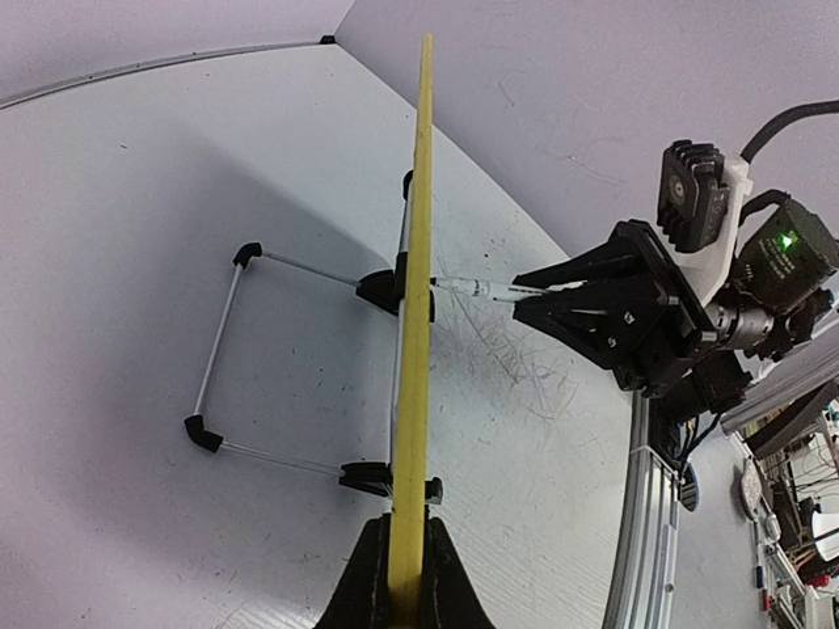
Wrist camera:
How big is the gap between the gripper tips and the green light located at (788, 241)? Something like 261 mm.
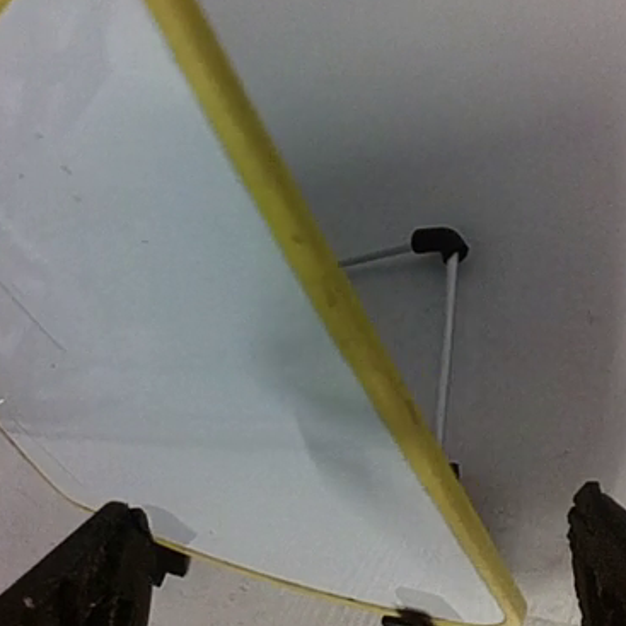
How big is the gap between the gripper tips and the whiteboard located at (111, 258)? Something like 77 mm.
